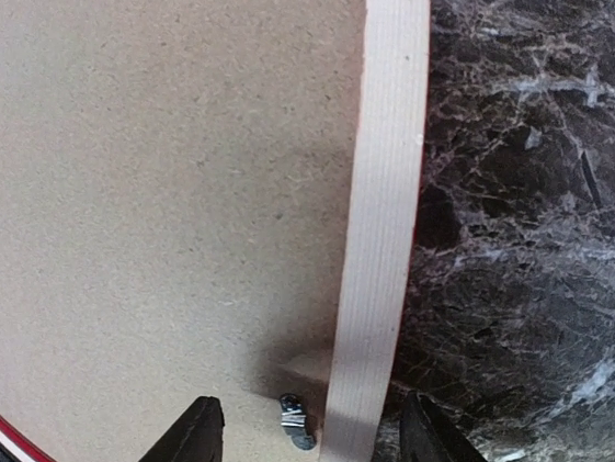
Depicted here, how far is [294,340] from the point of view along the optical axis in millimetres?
108

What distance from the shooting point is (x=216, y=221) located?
0.11m

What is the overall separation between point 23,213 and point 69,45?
0.08 meters

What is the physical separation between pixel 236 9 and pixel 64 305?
134 millimetres

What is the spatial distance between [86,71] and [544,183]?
0.16 m

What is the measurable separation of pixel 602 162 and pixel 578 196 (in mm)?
13

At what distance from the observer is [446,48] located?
0.302 ft

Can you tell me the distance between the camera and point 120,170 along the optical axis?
0.383 ft

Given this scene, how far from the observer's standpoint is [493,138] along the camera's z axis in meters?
0.09

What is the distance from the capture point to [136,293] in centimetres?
12.2

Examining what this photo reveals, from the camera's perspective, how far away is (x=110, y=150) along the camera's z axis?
4.61 inches

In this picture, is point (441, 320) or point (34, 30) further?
point (34, 30)

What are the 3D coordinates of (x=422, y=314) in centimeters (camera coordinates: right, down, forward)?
(3.3, 2.4, 10.4)

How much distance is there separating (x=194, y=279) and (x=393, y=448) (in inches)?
3.46

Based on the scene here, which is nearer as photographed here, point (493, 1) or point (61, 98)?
point (493, 1)

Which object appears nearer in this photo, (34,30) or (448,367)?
(448,367)

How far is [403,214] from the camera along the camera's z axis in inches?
3.41

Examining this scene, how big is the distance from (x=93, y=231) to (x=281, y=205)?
0.248 feet

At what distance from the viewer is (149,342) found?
12.4 centimetres

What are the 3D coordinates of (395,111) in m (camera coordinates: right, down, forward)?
(0.021, -0.028, 0.084)

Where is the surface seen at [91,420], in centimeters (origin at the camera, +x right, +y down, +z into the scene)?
(-10.4, 9.2, 14.5)
